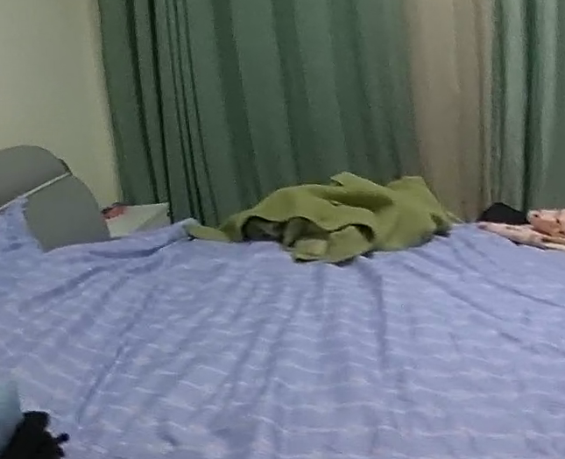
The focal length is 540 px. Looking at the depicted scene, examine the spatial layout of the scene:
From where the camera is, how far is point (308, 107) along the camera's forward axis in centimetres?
243.2

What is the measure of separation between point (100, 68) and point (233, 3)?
0.771 meters

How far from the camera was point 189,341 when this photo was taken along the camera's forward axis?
3.481 ft

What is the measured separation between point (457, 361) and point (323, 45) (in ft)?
5.887

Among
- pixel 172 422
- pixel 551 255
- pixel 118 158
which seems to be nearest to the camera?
pixel 172 422

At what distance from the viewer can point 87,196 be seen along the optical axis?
1936mm

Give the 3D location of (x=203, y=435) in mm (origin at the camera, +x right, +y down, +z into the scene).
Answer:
(-123, 305, 767)

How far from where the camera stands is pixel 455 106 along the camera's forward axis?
7.553 ft

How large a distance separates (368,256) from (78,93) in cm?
178.6

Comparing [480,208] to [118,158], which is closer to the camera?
[480,208]

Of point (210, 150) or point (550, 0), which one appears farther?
point (210, 150)

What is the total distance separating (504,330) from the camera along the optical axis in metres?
0.986

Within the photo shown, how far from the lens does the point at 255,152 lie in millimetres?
2546

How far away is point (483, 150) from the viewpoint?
2.323m

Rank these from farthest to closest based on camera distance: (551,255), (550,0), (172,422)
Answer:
(550,0), (551,255), (172,422)

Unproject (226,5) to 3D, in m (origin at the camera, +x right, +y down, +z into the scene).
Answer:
(-0.265, -1.047, 2.339)

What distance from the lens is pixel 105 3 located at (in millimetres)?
2421

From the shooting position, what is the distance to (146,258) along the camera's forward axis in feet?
4.970

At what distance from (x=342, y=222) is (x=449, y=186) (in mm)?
1061

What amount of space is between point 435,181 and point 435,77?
1.567 ft

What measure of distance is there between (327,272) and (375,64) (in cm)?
132.0

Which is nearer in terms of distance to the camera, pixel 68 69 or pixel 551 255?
pixel 551 255

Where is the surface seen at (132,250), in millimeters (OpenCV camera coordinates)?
(-432, 45, 1534)
